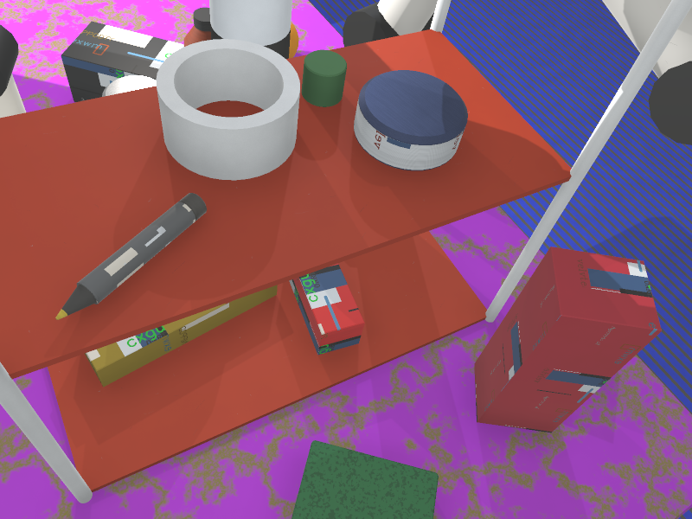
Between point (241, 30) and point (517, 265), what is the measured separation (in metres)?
0.370

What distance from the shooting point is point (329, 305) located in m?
0.592

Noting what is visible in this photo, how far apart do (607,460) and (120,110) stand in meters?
0.538

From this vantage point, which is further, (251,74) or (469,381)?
(469,381)

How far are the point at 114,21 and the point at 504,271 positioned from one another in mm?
667

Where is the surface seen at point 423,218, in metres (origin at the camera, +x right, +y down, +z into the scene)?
(0.056, -0.030, 0.439)

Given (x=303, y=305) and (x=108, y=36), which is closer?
(x=303, y=305)

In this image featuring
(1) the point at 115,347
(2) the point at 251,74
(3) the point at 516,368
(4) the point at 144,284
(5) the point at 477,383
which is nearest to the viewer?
(4) the point at 144,284

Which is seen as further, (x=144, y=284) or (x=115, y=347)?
(x=115, y=347)

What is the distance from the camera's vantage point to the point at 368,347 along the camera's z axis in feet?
2.030

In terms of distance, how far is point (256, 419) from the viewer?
564mm

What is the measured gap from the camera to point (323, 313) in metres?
0.586

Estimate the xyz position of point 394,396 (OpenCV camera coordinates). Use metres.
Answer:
(0.048, 0.135, 0.597)

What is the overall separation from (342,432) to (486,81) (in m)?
0.348

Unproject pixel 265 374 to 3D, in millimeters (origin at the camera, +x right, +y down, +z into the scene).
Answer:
(-78, 111, 587)

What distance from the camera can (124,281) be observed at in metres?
0.370

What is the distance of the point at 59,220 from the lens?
397mm

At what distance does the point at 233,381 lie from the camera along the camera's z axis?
57.8cm

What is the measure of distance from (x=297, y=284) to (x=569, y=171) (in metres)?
0.282

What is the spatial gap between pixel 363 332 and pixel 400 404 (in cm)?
8.2

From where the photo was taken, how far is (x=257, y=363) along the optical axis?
0.592m

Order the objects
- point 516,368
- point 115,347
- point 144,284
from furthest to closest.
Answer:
point 115,347 → point 516,368 → point 144,284

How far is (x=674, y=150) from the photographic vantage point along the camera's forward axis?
2.385m
